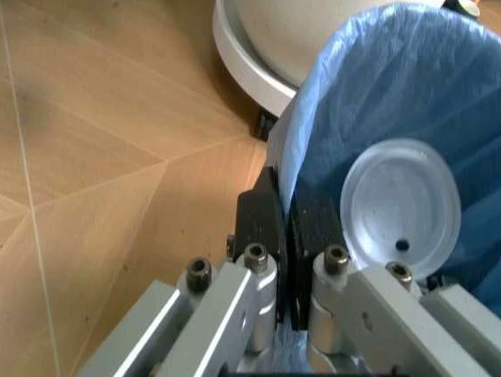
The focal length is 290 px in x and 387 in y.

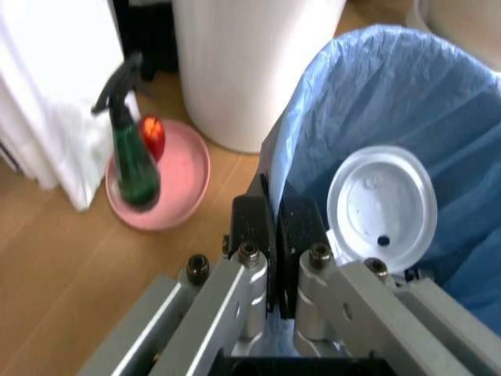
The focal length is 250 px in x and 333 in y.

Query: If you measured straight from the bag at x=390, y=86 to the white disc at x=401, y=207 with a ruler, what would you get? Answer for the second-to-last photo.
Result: distance from the bag at x=390, y=86 to the white disc at x=401, y=207 is roughly 8cm
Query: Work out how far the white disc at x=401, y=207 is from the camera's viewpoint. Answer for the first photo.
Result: The estimated depth of the white disc at x=401, y=207 from the camera is 23cm.
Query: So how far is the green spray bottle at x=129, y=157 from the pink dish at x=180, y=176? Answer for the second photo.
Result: The estimated distance from the pink dish at x=180, y=176 to the green spray bottle at x=129, y=157 is 14cm.
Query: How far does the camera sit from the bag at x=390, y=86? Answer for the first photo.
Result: The bag at x=390, y=86 lies at roughly 19cm from the camera.
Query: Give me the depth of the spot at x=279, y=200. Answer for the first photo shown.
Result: The camera sees the spot at x=279, y=200 at a depth of 12cm.
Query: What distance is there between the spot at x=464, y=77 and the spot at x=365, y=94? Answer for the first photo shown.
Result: The straight-line distance between the spot at x=464, y=77 and the spot at x=365, y=94 is 6cm.
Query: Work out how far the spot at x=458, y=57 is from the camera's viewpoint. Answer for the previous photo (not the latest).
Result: From the lens, the spot at x=458, y=57 is about 18cm away.
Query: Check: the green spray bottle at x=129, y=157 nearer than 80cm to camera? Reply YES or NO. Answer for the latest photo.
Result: YES
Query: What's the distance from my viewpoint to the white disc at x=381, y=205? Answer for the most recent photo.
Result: Relative to the camera, the white disc at x=381, y=205 sits at a depth of 23cm.
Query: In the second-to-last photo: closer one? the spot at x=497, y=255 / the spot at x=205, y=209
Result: In the comparison between the spot at x=497, y=255 and the spot at x=205, y=209, the closer to the camera is the spot at x=497, y=255.
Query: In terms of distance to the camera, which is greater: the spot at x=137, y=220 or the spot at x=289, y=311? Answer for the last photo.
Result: Depth comparison of the spot at x=137, y=220 and the spot at x=289, y=311: the farther is the spot at x=137, y=220.
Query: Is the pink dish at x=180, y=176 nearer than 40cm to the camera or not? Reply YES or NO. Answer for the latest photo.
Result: NO
